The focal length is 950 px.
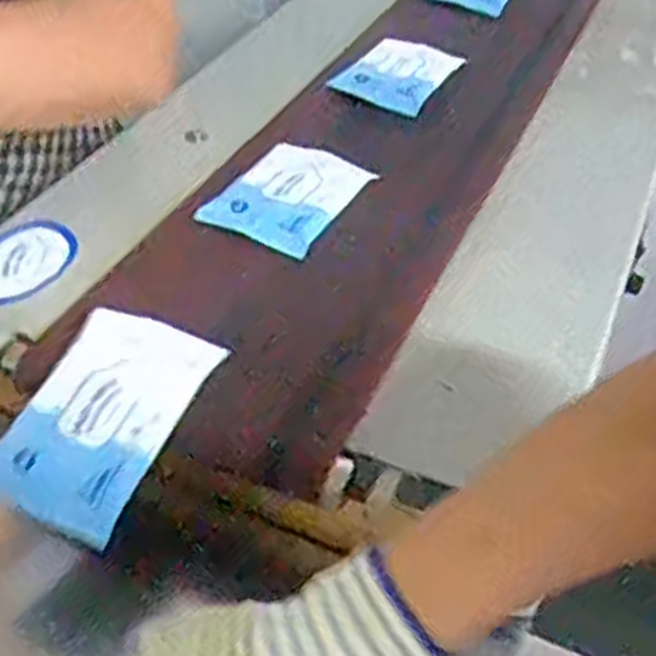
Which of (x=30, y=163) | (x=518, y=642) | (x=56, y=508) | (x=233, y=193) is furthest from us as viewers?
(x=30, y=163)

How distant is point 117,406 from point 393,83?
1.789ft

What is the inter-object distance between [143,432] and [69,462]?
0.141 ft

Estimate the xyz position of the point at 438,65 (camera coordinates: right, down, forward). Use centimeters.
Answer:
(11.6, -27.9, 102.0)

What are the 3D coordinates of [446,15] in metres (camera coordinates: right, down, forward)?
(0.159, -0.422, 1.297)

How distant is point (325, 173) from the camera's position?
0.79m

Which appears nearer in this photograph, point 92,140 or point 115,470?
point 115,470

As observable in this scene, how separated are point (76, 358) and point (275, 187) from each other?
25.9cm

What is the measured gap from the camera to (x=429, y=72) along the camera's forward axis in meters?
0.99

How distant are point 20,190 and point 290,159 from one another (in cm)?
29.3

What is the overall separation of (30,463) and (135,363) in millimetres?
83

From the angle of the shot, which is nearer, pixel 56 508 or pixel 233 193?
pixel 56 508

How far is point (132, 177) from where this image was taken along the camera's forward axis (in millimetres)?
850

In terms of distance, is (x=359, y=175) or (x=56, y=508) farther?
(x=359, y=175)

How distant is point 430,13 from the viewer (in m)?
1.31

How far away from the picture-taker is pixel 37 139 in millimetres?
915

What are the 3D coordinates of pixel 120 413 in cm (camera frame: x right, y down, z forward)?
(-11.6, 4.8, 53.0)

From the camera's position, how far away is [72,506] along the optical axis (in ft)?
1.65

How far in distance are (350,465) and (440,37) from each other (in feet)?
3.06

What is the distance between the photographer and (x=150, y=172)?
85.0 cm

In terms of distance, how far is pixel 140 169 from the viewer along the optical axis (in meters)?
0.85

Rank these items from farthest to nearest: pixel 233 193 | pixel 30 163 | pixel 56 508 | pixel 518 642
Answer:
1. pixel 30 163
2. pixel 233 193
3. pixel 518 642
4. pixel 56 508

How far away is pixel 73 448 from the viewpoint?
52.0cm
